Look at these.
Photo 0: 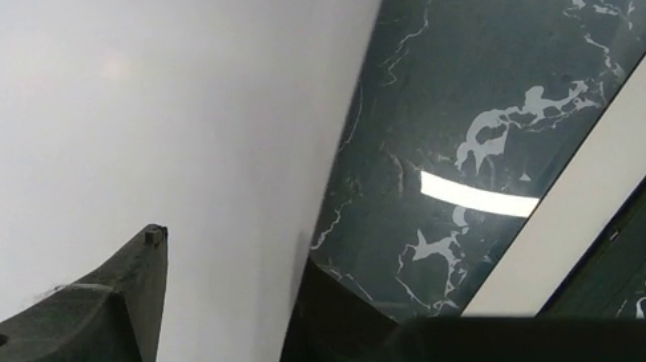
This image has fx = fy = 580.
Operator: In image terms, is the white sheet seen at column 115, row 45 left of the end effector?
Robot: yes
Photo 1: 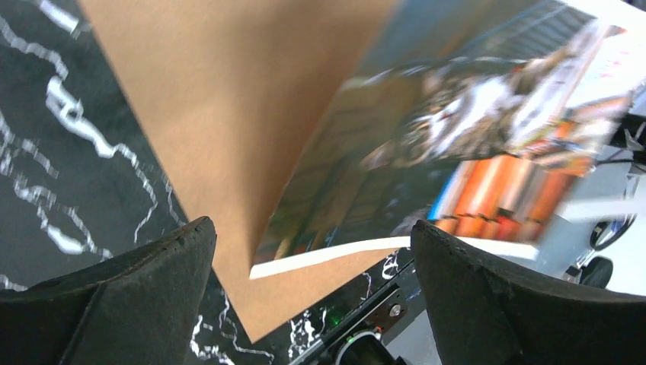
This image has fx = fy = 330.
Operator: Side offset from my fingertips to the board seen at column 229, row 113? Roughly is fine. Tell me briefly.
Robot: For the board seen at column 229, row 113: 6 cm to the left.
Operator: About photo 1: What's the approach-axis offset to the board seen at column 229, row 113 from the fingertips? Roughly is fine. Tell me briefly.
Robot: 11 cm more.
